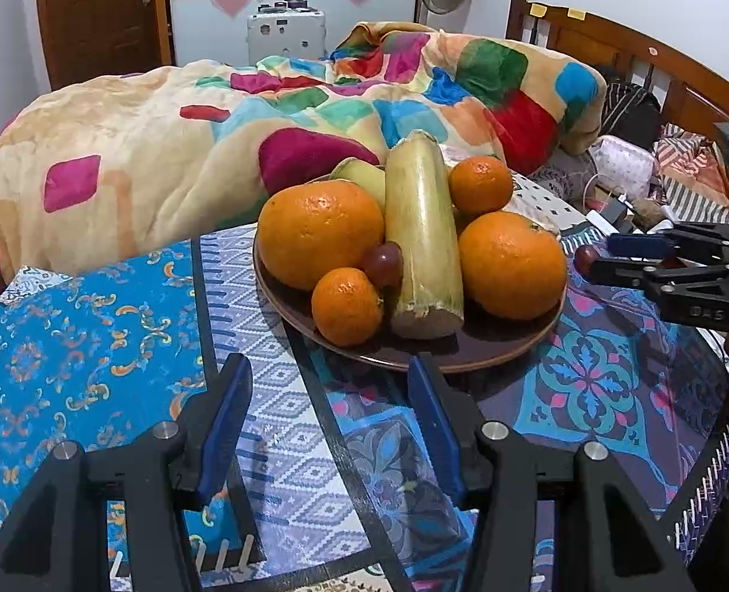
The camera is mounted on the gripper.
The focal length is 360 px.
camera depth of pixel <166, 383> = 15.5 cm
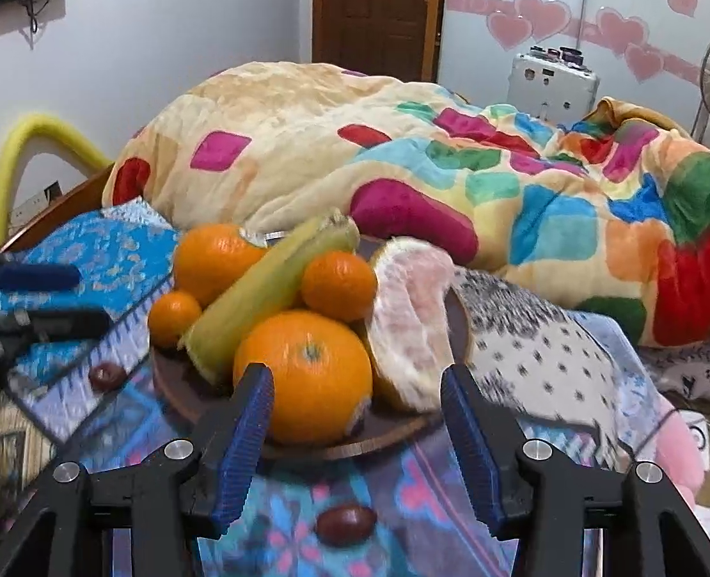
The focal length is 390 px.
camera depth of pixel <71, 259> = 30.7 cm
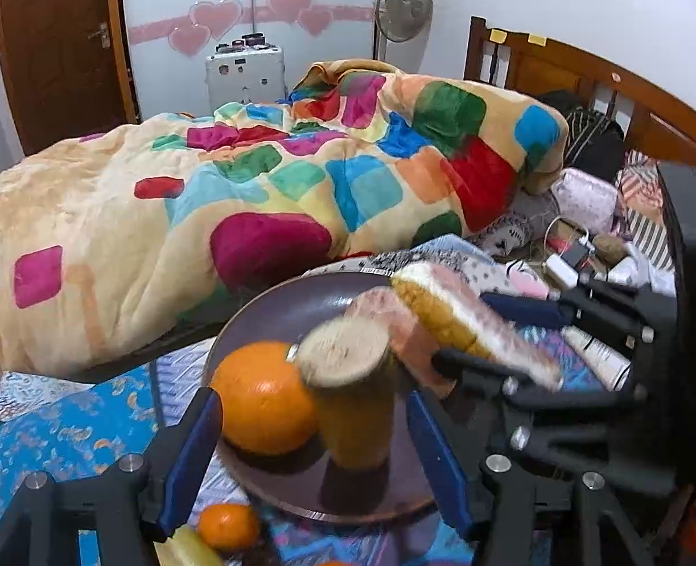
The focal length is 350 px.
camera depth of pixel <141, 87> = 139.2 cm
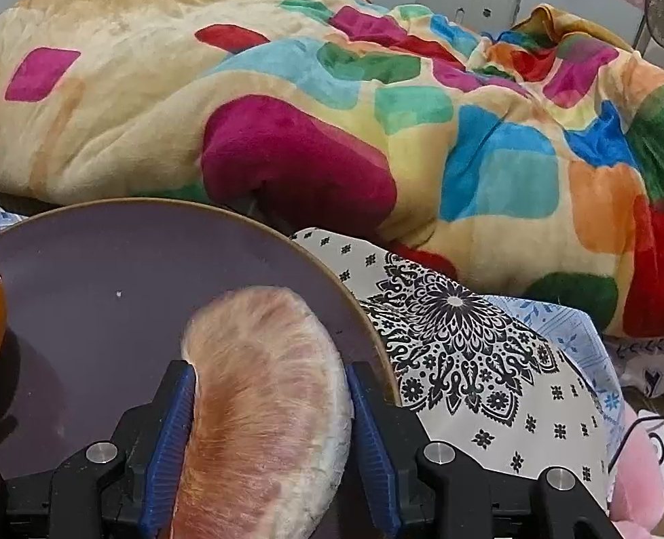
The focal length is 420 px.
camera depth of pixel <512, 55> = 73.1 cm
